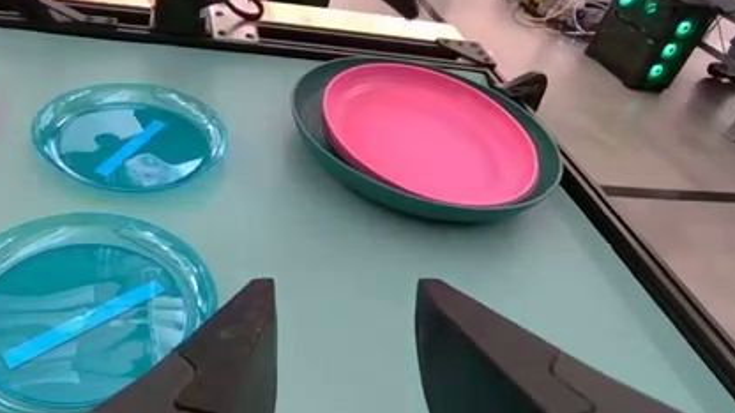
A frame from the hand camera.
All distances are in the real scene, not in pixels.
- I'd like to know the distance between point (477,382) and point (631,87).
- about 388.0 cm
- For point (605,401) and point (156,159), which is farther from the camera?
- point (156,159)
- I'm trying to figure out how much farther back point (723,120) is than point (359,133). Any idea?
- about 301.2 cm
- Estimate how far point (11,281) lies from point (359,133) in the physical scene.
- about 30.0 cm
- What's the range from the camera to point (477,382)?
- about 8.0 cm
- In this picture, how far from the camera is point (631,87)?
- about 358.7 cm
